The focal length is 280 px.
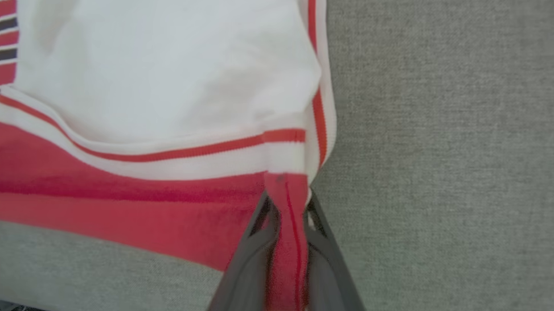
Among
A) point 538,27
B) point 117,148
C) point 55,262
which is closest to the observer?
point 538,27

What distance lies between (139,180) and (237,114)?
55mm

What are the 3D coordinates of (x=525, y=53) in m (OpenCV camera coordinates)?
(0.093, -0.038, 0.097)

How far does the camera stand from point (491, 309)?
0.343ft

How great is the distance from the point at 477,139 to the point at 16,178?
216 mm

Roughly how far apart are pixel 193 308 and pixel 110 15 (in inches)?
5.60

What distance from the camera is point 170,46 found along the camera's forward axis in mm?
125

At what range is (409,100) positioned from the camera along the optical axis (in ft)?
0.35

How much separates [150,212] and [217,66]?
0.07 m

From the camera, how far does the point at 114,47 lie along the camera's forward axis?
0.433 feet

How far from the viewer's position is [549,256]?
9.8 cm

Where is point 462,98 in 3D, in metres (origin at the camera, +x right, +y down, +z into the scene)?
(0.070, -0.022, 0.103)

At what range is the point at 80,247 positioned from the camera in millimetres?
147

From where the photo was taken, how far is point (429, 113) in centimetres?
10.5

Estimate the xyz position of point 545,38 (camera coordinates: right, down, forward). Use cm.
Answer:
(10.0, -4.4, 9.6)

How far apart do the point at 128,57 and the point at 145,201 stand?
0.220 feet

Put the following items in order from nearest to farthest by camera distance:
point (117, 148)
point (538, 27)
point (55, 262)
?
point (538, 27), point (117, 148), point (55, 262)

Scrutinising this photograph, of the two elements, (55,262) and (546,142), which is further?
(55,262)

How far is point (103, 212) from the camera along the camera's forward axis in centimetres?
13.7

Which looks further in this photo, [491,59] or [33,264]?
[33,264]

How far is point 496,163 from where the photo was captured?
0.10 metres

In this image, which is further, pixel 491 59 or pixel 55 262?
pixel 55 262

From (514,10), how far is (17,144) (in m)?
0.22
